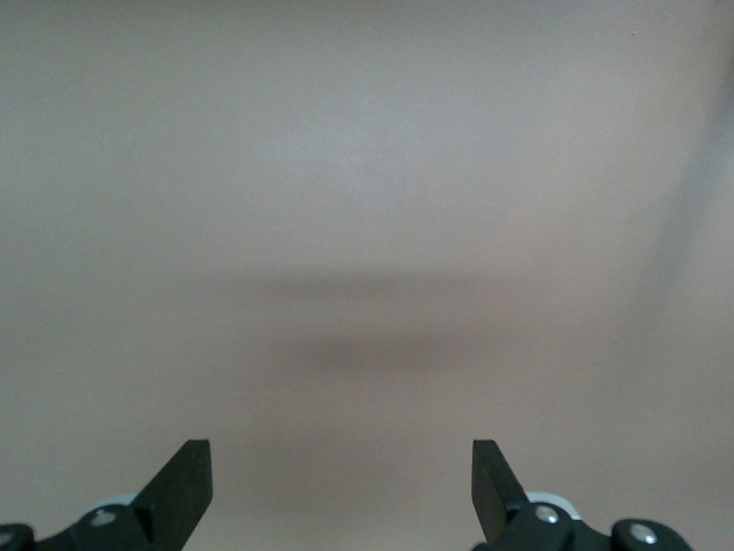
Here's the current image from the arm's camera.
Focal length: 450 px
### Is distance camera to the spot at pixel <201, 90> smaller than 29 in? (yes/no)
Yes

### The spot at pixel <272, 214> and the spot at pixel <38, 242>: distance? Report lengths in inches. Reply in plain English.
Straight line: 11.1 in.

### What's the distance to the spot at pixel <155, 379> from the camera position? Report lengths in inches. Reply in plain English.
That's 22.0 in.

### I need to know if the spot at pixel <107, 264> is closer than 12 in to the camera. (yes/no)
No

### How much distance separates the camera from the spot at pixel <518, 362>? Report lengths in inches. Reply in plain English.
I'd say 22.1 in.

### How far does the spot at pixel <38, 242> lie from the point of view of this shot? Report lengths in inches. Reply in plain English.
Depth: 20.6 in.

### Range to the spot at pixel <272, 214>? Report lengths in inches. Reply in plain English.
20.5 in or so.

